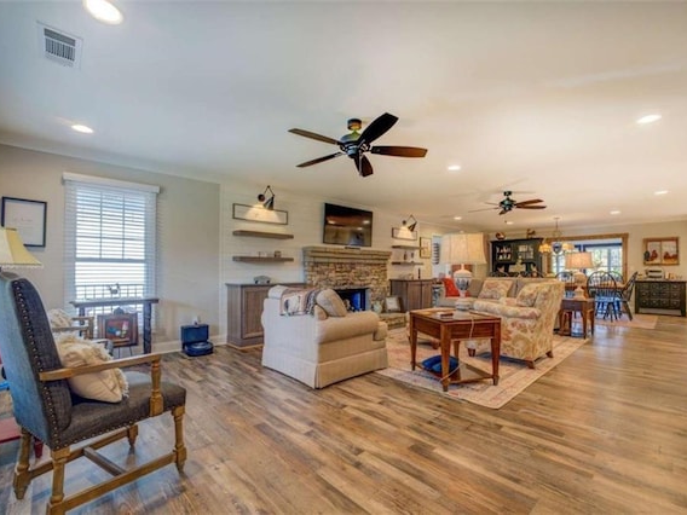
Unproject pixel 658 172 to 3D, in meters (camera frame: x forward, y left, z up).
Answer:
(4.65, -4.38, 1.19)

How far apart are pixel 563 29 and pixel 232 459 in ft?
10.5

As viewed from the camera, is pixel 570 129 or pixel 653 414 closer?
pixel 653 414

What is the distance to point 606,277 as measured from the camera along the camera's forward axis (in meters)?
8.86

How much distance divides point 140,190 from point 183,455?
12.1 feet

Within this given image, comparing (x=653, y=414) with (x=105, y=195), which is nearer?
(x=653, y=414)

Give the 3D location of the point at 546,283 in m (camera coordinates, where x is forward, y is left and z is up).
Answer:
(4.10, -2.46, -0.32)

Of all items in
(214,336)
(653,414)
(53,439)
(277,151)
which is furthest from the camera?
(214,336)

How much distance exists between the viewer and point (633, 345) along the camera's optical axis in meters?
5.11

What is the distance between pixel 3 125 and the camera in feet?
11.1

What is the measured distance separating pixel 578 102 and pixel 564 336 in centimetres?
442

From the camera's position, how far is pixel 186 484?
6.24 ft

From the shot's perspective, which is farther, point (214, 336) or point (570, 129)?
point (214, 336)

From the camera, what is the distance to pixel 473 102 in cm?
276

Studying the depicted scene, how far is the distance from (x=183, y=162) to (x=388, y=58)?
3.32 metres

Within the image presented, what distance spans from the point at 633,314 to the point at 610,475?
8.86 meters

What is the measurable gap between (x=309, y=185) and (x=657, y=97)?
431 cm

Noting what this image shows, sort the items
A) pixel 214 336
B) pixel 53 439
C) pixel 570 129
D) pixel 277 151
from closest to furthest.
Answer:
pixel 53 439 < pixel 570 129 < pixel 277 151 < pixel 214 336

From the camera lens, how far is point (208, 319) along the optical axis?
5.16 m

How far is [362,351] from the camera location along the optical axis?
3.70 metres

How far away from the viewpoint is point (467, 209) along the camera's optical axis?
304 inches

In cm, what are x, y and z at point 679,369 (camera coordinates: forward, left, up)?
(386, -388, -129)

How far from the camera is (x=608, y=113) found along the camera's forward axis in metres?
2.92
